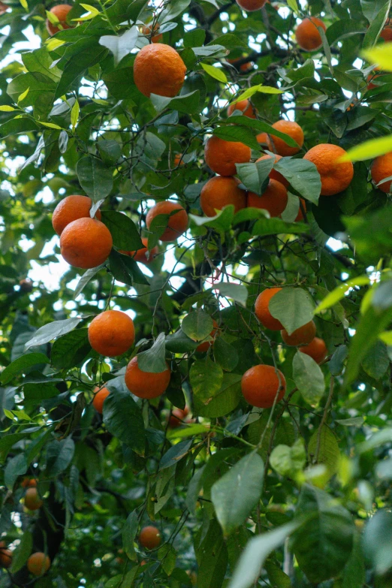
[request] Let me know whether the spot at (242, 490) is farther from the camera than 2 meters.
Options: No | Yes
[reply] No
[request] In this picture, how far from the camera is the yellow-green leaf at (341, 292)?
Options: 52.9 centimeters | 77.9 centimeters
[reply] 77.9 centimeters
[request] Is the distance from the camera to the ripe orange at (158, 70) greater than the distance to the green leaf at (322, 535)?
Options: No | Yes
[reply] Yes
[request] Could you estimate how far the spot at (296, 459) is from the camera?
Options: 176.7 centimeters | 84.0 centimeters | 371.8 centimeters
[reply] 84.0 centimeters
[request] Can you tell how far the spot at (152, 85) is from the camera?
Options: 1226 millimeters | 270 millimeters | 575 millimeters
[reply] 1226 millimeters
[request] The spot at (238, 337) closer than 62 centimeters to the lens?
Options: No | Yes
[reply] No
